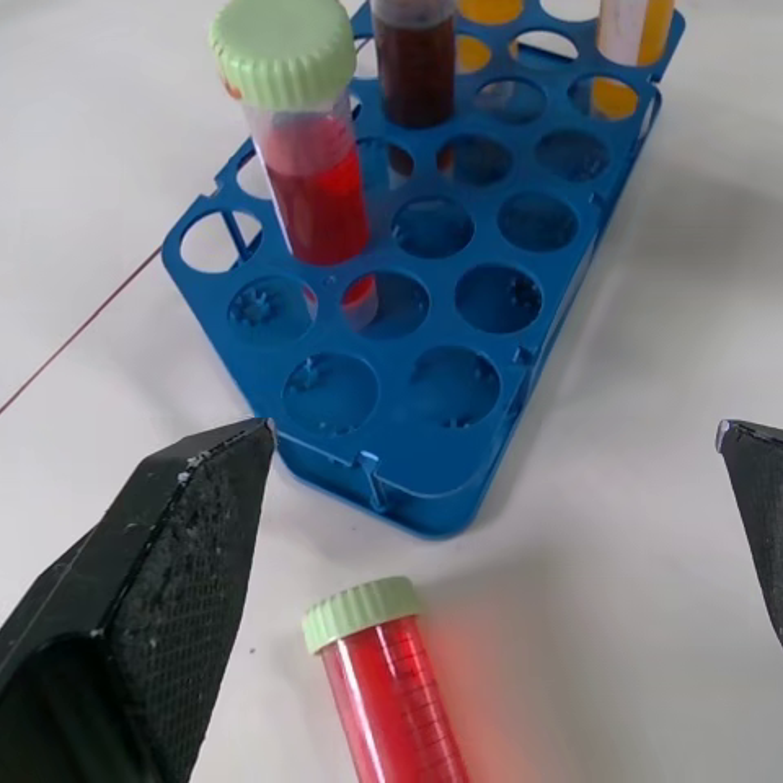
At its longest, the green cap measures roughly 0.031 m.
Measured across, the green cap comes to 0.011 m.
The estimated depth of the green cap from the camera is 0.170 m.
